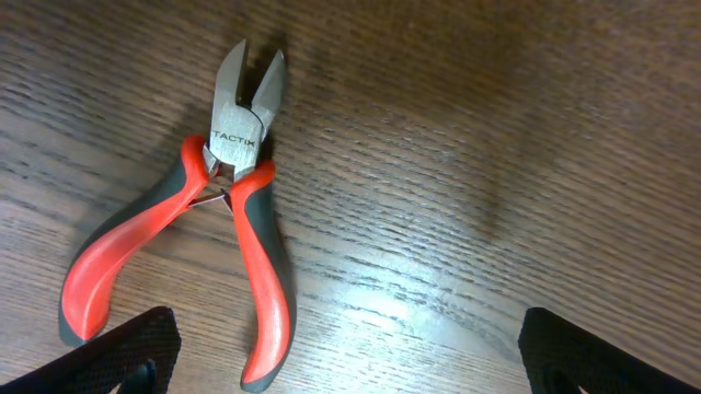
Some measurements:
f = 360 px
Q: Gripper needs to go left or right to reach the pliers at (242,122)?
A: Left, as far as I can tell.
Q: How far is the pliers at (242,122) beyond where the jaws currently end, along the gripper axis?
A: Approx. 1.4 cm.
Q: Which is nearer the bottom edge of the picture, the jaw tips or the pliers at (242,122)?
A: The jaw tips are nearer the bottom of the picture than the pliers at (242,122).
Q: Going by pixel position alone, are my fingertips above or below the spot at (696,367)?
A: In the picture, the fingertips are above the spot at (696,367).
